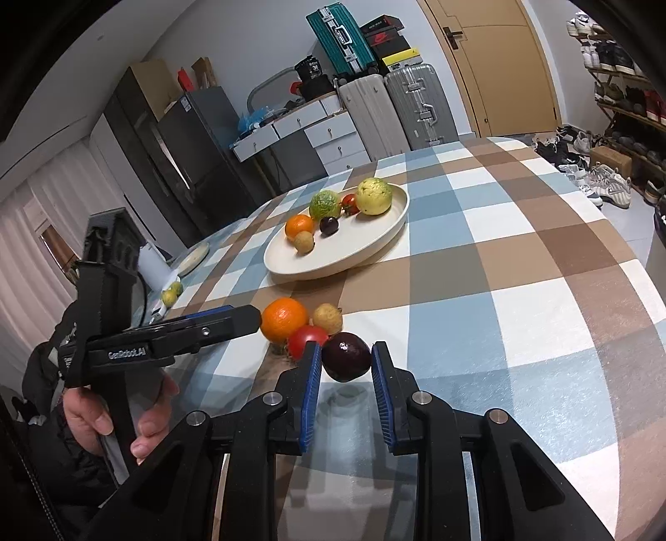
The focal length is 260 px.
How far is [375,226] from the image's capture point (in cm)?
30.7

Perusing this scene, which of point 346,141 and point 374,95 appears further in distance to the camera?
point 346,141

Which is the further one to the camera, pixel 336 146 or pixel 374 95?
pixel 336 146

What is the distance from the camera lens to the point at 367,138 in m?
1.557

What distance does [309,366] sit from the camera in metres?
0.102

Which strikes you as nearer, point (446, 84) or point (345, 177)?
point (345, 177)

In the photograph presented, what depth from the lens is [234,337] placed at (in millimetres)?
151

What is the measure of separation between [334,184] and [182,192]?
2.480 metres

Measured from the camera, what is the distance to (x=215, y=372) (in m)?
0.236

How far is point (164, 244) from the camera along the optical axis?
2.754 m

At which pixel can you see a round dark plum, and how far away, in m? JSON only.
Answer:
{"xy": [346, 357], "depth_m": 0.123}

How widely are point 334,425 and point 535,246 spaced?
0.218 m

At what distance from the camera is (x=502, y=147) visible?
0.363 meters

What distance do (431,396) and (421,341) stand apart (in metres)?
0.095

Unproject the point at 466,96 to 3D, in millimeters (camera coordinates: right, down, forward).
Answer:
(1013, -1600, 1497)

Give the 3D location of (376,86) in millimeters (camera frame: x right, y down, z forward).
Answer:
(205, -1301, 1263)

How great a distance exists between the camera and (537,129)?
1.472m

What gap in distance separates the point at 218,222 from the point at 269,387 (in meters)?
2.571
